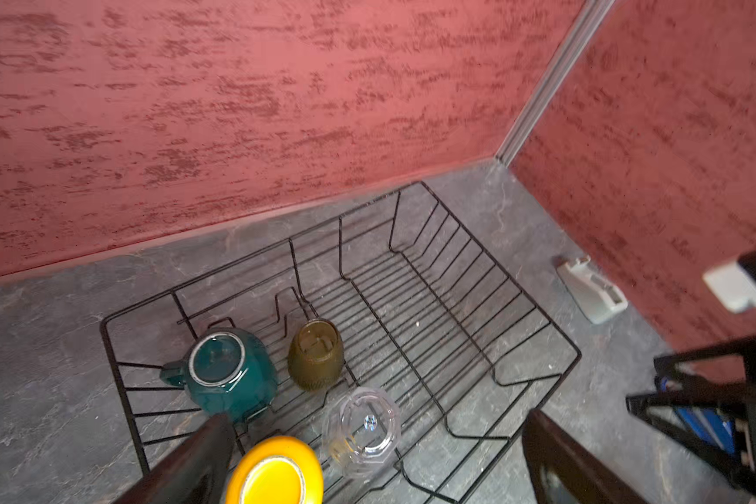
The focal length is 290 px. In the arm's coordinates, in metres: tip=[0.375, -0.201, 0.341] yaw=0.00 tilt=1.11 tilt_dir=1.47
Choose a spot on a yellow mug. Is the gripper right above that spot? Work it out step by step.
Yellow mug: at (274, 484)
Going straight down, the gripper lands at: (325, 473)
Offset right in the image ≈ -0.046 m
Offset up in the image ≈ -0.012 m
Image right, in the arm's axes = (cos(yaw), sin(yaw)) = (cos(0.00), sin(0.00)) = (1.000, 0.000)
Image up, in the arm's axes = (-sin(yaw), cos(yaw)) = (0.000, 1.000)
Move = offset right × image right + offset up × image up = -0.046 × (1.000, 0.000) + (-0.012) × (0.000, 1.000) = (-0.046, -0.012) m
Target = tip + move = (0.375, -0.201) + (-0.046, -0.012) = (0.329, -0.213) m
Distance to move = √((-0.046)² + (-0.012)²) = 0.048 m
Lined up (within 0.02 m)? 0.048 ≥ 0.02, so no
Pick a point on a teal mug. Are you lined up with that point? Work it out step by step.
Teal mug: at (229, 370)
Going straight down, the gripper lands at: (325, 473)
Offset right in the image ≈ -0.100 m
Offset up in the image ≈ 0.067 m
Image right, in the arm's axes = (cos(yaw), sin(yaw)) = (cos(0.00), sin(0.00)) = (1.000, 0.000)
Image up, in the arm's axes = (-sin(yaw), cos(yaw)) = (0.000, 1.000)
Move = offset right × image right + offset up × image up = -0.100 × (1.000, 0.000) + 0.067 × (0.000, 1.000) = (-0.100, 0.067) m
Target = tip + move = (0.375, -0.201) + (-0.100, 0.067) = (0.275, -0.134) m
Distance to move = √((-0.100)² + 0.067²) = 0.120 m
Lined up (within 0.02 m)? 0.120 ≥ 0.02, so no
